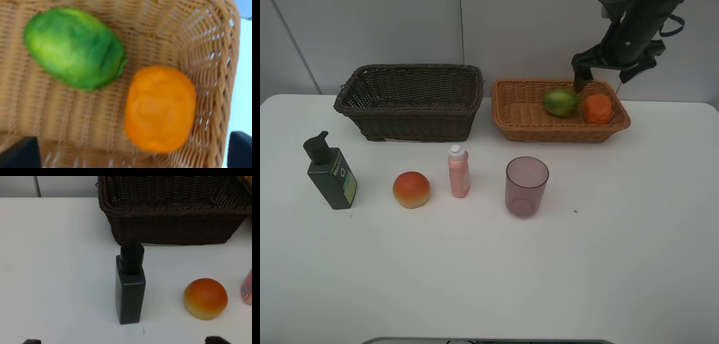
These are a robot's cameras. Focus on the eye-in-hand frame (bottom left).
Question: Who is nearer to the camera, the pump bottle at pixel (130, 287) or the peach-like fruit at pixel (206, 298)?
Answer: the pump bottle

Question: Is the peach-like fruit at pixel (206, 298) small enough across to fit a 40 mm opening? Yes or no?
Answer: no

